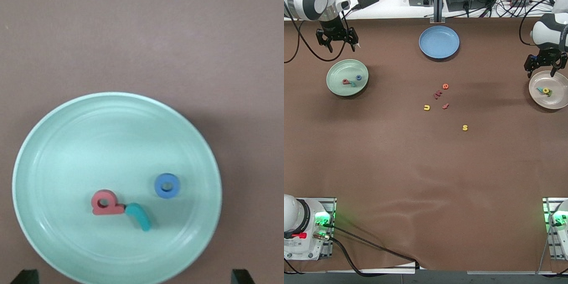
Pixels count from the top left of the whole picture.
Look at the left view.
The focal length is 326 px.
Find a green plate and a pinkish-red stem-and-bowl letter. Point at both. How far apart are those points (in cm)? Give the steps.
Green plate: at (62, 159), depth ≈ 31.9 cm
Pinkish-red stem-and-bowl letter: at (105, 202), depth ≈ 33.1 cm
Offset across the image ≈ 6.0 cm
Depth offset = 33.1 − 31.9 = 1.2 cm
Straight-line distance = √(offset across the image² + depth offset²) = √(6.0² + 1.2²) = 6.1 cm
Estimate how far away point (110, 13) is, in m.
0.30
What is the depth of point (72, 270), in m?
0.33
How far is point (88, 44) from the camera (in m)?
0.30
